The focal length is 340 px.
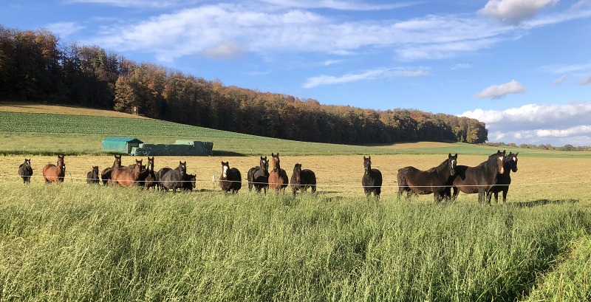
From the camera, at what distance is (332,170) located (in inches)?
1133

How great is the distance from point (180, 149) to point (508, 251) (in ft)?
119

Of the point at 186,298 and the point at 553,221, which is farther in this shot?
the point at 553,221

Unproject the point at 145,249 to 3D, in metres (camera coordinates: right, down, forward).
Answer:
(-2.16, 1.41, 4.87)

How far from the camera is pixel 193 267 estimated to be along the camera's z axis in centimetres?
436

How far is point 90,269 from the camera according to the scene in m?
4.07

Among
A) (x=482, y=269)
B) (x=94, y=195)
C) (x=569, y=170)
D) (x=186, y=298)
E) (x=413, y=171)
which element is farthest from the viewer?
(x=569, y=170)

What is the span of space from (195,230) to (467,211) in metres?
6.06

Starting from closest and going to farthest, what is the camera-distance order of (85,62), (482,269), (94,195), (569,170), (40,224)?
(482,269) < (40,224) < (94,195) < (569,170) < (85,62)

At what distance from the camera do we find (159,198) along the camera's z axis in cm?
908

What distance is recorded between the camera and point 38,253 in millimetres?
4391

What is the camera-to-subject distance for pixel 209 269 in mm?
4102

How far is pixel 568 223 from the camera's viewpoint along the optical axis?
688cm

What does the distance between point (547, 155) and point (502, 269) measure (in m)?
80.1

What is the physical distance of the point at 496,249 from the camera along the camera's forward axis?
5035mm

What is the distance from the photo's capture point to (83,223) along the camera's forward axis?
19.7ft

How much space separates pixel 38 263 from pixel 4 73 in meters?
77.1

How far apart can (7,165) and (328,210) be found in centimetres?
2589

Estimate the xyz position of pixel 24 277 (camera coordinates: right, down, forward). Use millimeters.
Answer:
(-3061, 1424, 3820)

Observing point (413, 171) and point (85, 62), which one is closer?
point (413, 171)

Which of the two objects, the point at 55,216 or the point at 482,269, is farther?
the point at 55,216

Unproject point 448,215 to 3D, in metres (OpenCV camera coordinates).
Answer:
(3.14, 1.32, 6.98)

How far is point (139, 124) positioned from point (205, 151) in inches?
1068
